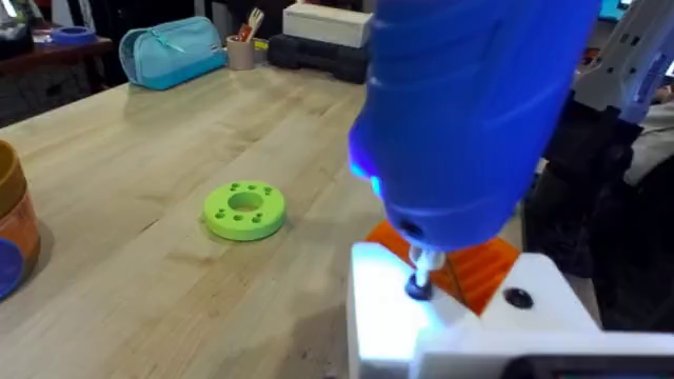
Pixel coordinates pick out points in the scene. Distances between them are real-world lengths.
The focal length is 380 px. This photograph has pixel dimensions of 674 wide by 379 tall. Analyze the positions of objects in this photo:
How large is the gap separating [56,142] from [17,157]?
0.806 feet

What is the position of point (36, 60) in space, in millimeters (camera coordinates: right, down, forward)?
(-838, -374, 1079)

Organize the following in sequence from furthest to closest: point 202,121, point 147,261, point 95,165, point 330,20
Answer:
point 330,20, point 202,121, point 95,165, point 147,261

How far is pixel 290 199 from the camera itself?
1.561 ft

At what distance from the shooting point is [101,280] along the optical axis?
1.141ft

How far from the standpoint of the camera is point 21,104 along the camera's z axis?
2.19 metres

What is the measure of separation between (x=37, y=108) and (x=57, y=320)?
241.4cm

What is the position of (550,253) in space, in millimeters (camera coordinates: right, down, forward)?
(240, 66, 425)

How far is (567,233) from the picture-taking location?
44.1cm

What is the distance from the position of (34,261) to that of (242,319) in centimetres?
19.9

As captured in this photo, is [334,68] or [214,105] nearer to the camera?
[214,105]

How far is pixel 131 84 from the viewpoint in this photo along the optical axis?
28.32 inches

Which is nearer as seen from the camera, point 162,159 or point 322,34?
point 162,159

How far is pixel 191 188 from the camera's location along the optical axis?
1.553 feet

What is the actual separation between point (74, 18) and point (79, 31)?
1.49 metres

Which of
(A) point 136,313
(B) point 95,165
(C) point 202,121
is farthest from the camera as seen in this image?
(C) point 202,121

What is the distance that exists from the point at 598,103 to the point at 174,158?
0.50 metres

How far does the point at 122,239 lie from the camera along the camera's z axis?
0.39 meters

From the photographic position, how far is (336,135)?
63.4 centimetres

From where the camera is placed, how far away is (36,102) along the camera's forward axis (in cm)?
221.3

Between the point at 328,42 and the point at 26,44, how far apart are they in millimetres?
878

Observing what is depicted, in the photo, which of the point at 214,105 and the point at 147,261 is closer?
the point at 147,261

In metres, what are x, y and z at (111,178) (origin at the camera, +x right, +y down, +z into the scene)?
(-0.276, -0.018, 0.475)
